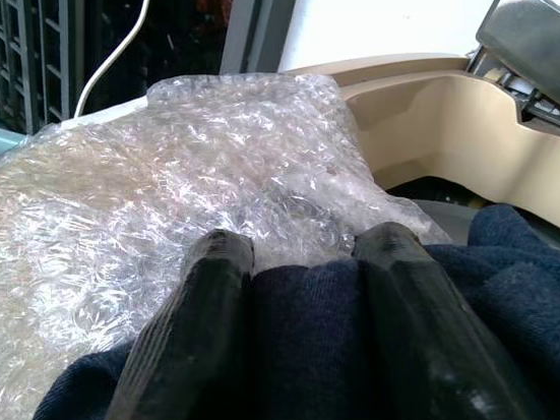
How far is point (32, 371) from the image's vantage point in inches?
3.89

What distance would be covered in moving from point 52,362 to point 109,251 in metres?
0.03

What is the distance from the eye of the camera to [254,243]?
10.9cm

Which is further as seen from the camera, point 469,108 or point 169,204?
point 469,108

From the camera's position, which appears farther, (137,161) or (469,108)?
(469,108)

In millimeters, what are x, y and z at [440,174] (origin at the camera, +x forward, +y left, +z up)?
(392, -152, 34)

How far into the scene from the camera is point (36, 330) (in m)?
0.10

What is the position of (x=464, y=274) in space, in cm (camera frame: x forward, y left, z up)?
(8.9, -4.0, -1.4)

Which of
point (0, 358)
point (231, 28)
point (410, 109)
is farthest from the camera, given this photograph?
point (231, 28)

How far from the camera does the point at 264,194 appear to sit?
0.12 metres

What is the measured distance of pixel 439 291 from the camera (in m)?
0.07

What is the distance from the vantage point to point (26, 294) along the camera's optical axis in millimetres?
109

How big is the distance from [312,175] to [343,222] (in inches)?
0.86

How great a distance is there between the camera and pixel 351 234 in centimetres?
12.0

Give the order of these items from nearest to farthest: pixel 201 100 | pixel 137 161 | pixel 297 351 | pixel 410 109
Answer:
pixel 297 351, pixel 137 161, pixel 201 100, pixel 410 109

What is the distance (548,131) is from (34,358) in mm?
406

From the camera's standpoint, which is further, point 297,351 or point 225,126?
point 225,126

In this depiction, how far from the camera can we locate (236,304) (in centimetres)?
6.9

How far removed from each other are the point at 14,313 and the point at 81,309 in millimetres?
23

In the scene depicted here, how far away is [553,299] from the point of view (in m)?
0.07

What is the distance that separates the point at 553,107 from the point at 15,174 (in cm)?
40.6

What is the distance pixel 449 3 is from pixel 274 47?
0.29 metres

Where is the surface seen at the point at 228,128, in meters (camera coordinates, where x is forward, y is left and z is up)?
(0.148, 0.019, 0.030)
